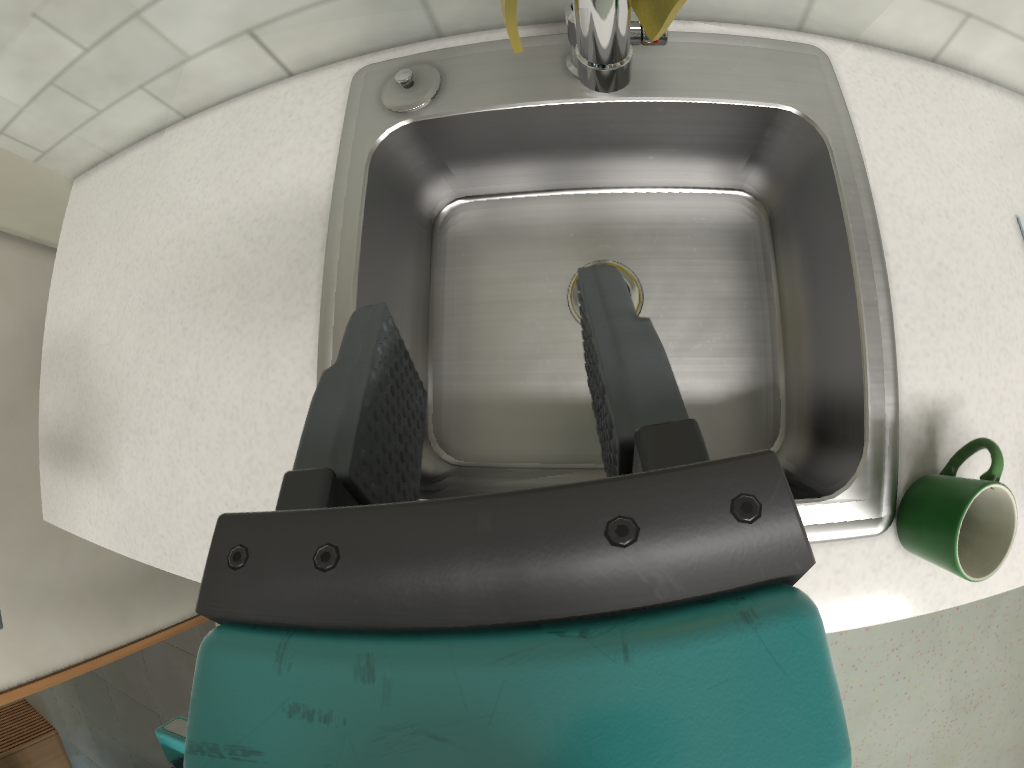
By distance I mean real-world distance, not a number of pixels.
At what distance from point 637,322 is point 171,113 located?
0.742 metres

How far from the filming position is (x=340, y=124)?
453mm

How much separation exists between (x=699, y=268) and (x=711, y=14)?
0.302 meters

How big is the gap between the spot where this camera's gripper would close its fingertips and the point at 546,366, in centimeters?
43.7

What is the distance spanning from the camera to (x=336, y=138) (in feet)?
1.482

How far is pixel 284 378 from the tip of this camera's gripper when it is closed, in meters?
0.379

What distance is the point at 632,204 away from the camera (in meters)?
0.560

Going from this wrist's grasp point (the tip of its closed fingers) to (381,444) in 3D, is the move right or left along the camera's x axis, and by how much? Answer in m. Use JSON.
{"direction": "left", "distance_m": 0.024}

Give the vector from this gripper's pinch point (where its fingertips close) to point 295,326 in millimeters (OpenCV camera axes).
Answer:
(-209, -44, 310)

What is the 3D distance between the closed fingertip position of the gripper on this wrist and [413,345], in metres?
0.436

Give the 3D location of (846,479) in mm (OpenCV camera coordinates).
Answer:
(292, 83, 345)

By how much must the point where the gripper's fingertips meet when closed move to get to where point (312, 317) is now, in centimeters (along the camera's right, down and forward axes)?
(-18.9, -5.2, 30.7)

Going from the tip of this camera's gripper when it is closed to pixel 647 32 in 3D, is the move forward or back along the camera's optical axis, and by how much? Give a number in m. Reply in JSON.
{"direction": "forward", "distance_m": 0.038}

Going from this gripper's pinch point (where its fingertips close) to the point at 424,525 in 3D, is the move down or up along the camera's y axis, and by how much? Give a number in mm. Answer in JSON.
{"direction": "down", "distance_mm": 33}

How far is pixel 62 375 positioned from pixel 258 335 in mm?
461

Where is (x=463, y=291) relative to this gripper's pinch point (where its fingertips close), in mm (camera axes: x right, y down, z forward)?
(-55, -103, 460)

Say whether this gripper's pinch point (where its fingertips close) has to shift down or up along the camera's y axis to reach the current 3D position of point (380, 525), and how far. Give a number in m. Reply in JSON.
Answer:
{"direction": "down", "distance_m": 0.034}

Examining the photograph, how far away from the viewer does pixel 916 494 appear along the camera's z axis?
0.304 metres

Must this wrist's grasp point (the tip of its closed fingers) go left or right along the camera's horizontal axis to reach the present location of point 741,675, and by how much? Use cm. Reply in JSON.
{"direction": "right", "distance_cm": 3.2}

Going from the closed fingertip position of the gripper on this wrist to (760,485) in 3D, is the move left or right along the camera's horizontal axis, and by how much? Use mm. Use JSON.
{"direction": "right", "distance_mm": 40}
